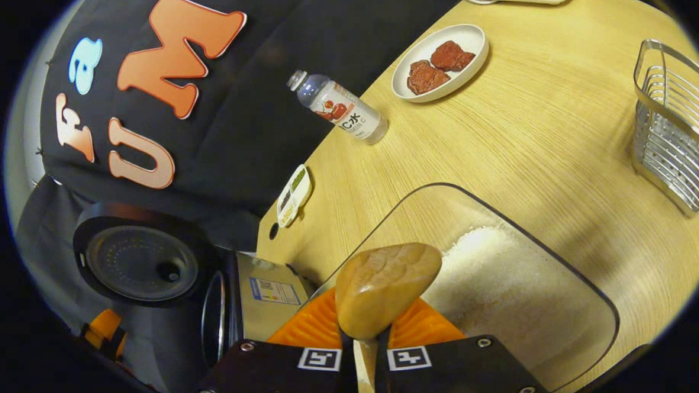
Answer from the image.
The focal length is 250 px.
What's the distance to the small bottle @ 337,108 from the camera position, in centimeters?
approximately 35.5 cm
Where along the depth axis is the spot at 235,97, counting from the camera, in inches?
approximately 21.5 in
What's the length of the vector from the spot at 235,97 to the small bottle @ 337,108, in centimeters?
approximately 37.0 cm
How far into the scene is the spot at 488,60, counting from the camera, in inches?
approximately 10.7 in
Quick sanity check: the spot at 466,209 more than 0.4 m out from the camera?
no
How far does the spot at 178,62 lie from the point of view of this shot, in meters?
approximately 0.417 m
